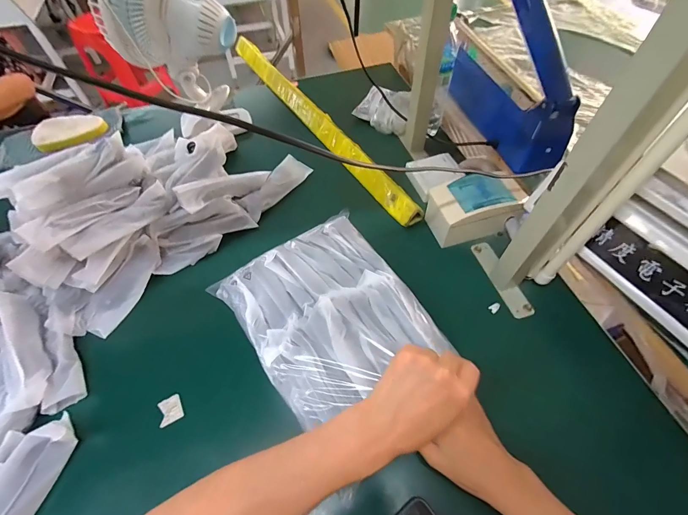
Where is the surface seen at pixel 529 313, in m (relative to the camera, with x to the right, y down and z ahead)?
(0.258, 0.077, 0.457)

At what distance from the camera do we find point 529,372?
2.175 feet

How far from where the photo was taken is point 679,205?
1.100 ft

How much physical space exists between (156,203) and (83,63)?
2.274 meters

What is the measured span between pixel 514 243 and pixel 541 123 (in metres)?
0.193

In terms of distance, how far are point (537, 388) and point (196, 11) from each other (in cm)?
89.5

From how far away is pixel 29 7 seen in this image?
174.2 centimetres

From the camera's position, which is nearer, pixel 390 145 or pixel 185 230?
pixel 185 230

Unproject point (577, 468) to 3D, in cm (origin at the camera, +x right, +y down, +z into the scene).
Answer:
(38.9, 35.3, 54.8)

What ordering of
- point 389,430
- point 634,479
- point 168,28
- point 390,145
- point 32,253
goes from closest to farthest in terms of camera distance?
point 389,430, point 32,253, point 634,479, point 168,28, point 390,145

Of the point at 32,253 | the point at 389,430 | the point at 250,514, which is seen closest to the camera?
the point at 250,514

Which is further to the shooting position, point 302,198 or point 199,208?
point 302,198

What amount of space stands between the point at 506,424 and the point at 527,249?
0.463 meters

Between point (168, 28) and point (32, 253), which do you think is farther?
point (168, 28)

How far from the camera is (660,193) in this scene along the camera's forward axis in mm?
345

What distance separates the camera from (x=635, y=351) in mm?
404

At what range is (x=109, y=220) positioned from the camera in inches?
18.54

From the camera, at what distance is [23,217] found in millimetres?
446

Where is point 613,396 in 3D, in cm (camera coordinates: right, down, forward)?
(42.9, 22.1, 52.2)

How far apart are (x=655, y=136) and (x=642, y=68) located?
2.84 inches

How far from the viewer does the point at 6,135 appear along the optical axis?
2.305 ft

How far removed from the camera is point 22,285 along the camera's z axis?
1.551 ft

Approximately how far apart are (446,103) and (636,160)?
0.408 m
